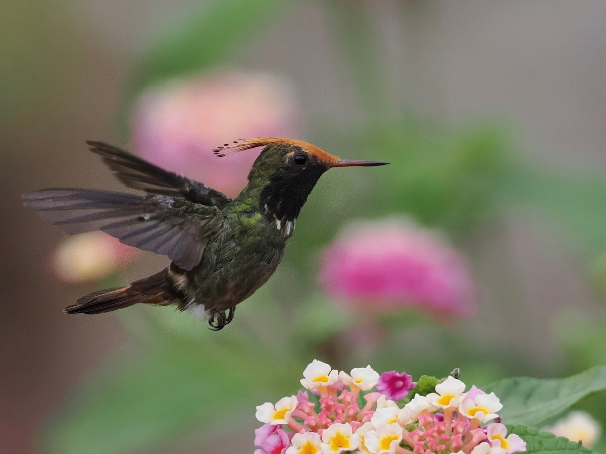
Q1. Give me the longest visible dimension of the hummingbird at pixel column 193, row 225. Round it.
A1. 7 cm

